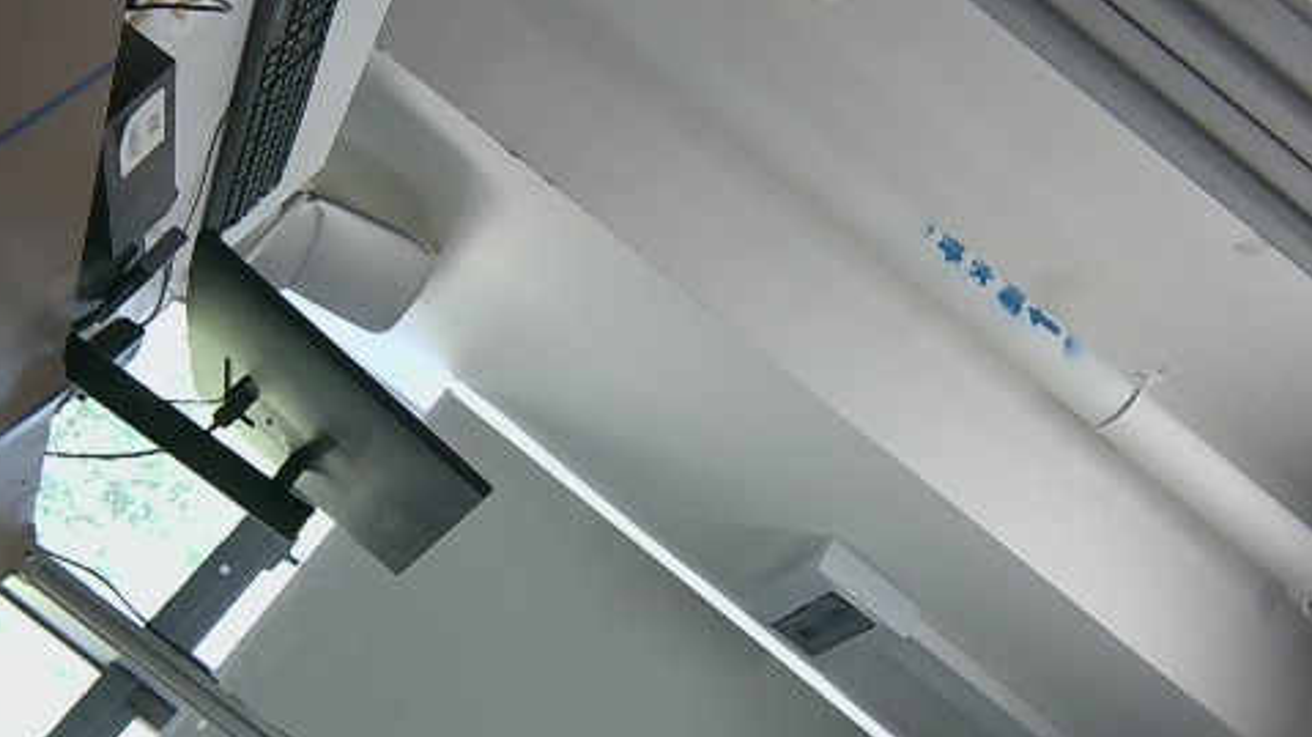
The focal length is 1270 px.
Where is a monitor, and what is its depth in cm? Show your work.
Location: (346, 442)
Edge pixels: (186, 303), (443, 533)
Apparent size = √((443 − 186)² + (533 − 303)²) = 345 px
Physical size ≈ 31.3 cm
Depth = focal length × physical size / apparent size = 1270 × 31.3 / 345 = 115.2 cm
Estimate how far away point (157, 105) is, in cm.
95.7
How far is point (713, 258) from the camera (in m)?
2.448
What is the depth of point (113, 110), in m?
0.900
